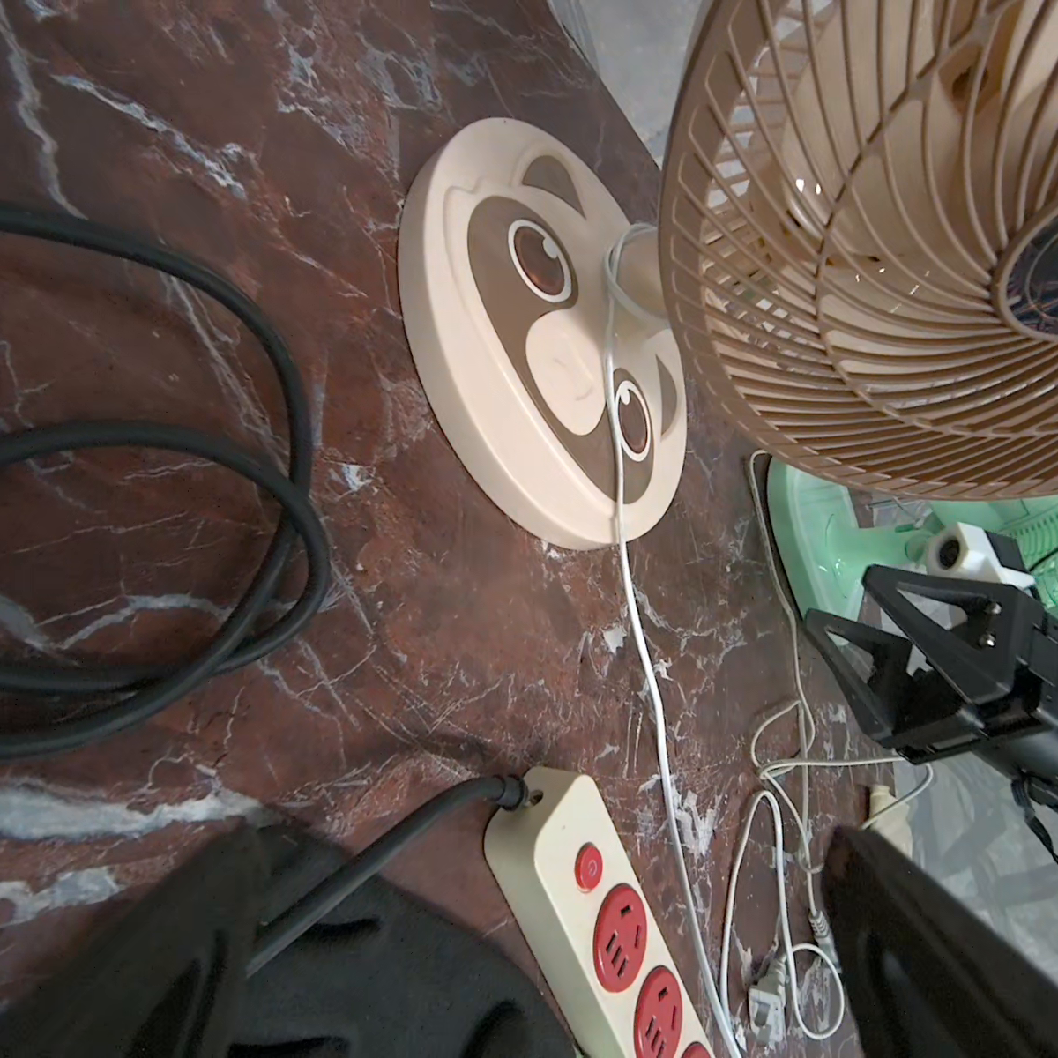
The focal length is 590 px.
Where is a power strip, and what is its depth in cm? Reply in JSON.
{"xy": [554, 846], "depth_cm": 23.1}
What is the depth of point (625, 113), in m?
0.48
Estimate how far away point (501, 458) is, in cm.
26.3
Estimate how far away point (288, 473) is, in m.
0.20
